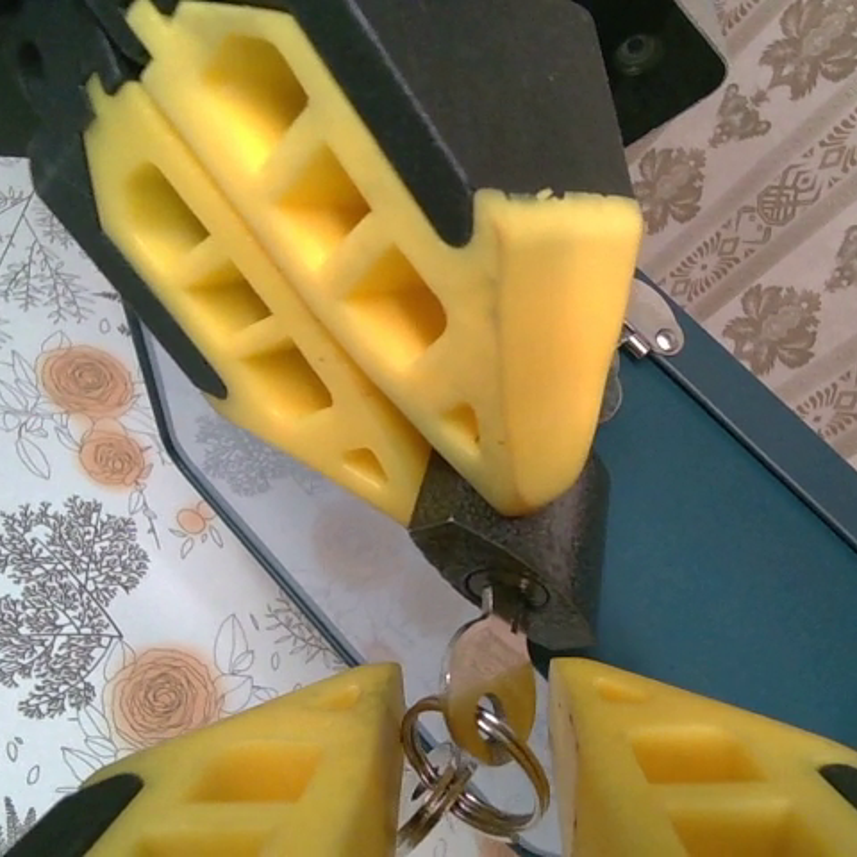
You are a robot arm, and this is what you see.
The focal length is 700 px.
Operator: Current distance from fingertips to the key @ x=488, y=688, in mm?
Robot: 6 mm
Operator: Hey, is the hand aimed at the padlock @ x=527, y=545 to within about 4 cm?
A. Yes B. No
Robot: A
